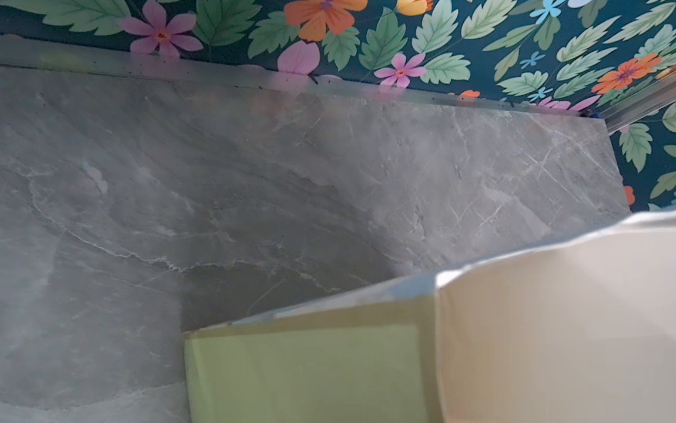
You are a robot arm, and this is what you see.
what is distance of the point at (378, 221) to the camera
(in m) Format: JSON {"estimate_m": 0.402}
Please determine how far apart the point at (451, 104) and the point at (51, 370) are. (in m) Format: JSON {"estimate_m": 0.471}
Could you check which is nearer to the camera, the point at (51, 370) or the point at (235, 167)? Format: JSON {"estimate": "point at (51, 370)"}
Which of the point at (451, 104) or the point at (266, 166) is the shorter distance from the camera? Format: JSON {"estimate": "point at (266, 166)"}
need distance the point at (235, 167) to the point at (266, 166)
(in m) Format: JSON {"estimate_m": 0.027}
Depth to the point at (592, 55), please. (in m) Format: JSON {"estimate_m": 0.530}
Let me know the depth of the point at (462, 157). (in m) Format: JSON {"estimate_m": 0.487}
